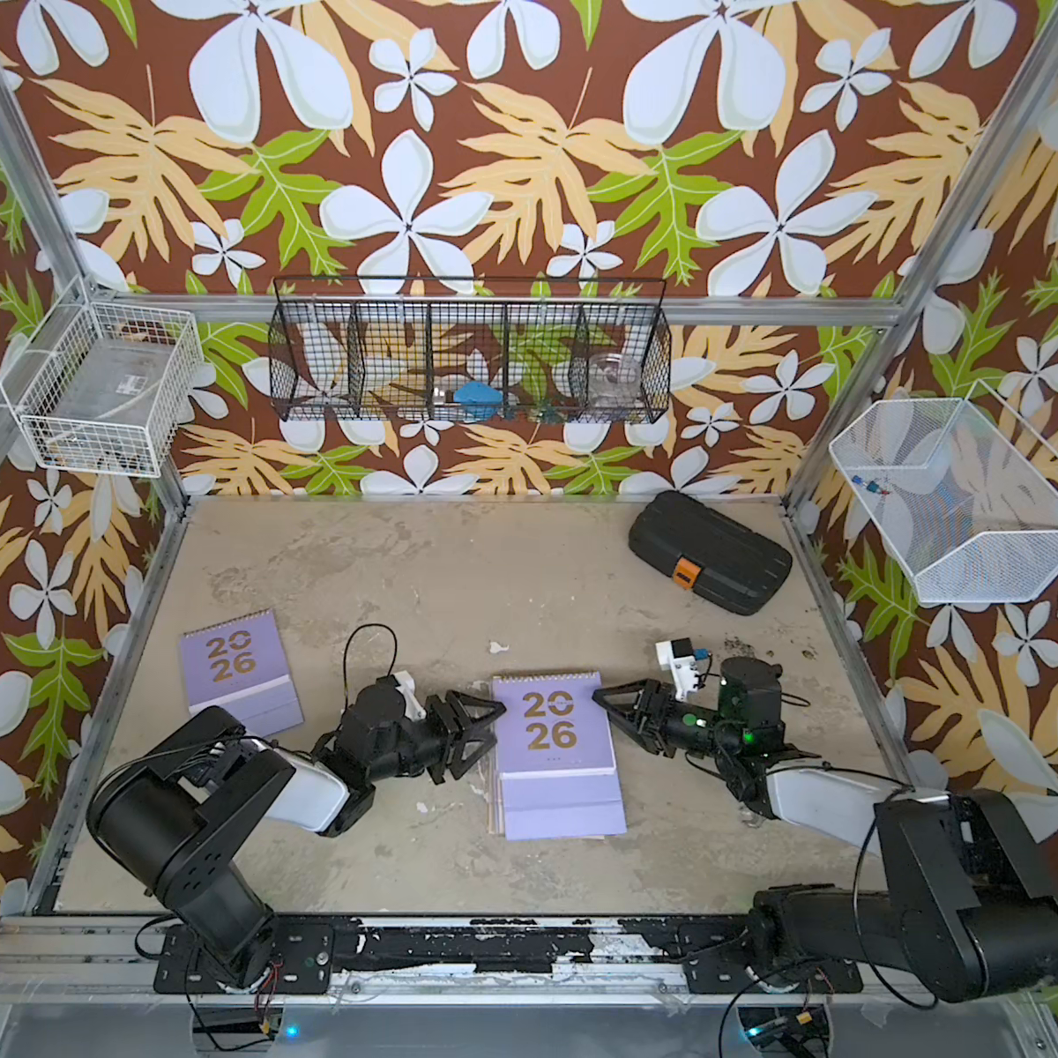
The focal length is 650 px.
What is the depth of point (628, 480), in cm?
124.7
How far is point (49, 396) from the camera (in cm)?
82.9
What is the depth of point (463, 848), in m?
0.843
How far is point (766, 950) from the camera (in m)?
0.675
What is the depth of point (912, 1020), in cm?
72.2
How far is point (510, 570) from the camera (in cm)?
113.4
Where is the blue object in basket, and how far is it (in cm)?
(480, 403), 94.5 cm
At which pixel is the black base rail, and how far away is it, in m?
(714, 954), 0.756 m
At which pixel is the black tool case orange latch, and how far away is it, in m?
(732, 565), 1.061 m
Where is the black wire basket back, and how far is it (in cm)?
(389, 349), 100.9 cm
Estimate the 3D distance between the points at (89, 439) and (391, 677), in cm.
47.8
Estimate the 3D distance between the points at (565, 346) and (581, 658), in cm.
48.3
